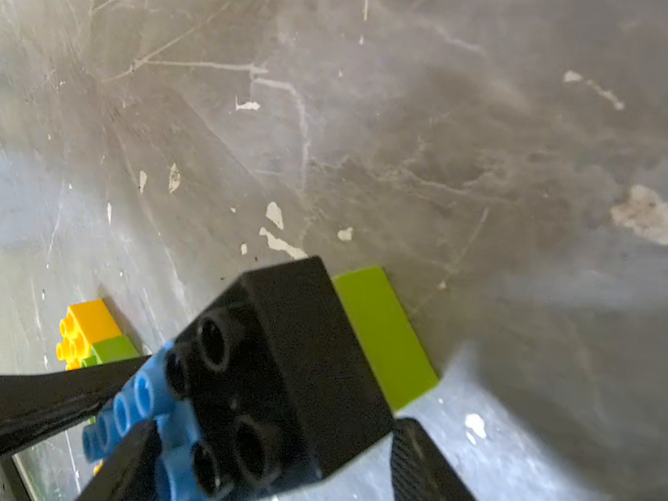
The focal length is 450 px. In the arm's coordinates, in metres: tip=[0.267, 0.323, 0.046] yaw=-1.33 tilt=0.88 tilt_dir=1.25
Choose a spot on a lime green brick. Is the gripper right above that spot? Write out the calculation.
Lime green brick: pixel (376, 315)
Where the gripper would land: (383, 377)
Error right in the picture ≈ 0.005 m
Error up in the picture ≈ 0.020 m
Picture right, in the arm's axes = (cos(yaw), sin(yaw)) = (cos(-1.33), sin(-1.33)) = (0.238, -0.971)
Picture up, in the arm's axes = (-sin(yaw), cos(yaw)) = (0.971, 0.238)
Move = error right × picture right + error up × picture up = 0.005 × (0.238, -0.971) + 0.020 × (0.971, 0.238) = (0.021, 0.000) m
Target = tip + move = (0.267, 0.323) + (0.021, 0.000) = (0.288, 0.323) m
Distance to move = √(0.021² + 0.000²) = 0.021 m
Lined up (within 0.02 m)? 0.021 ≥ 0.02, so no
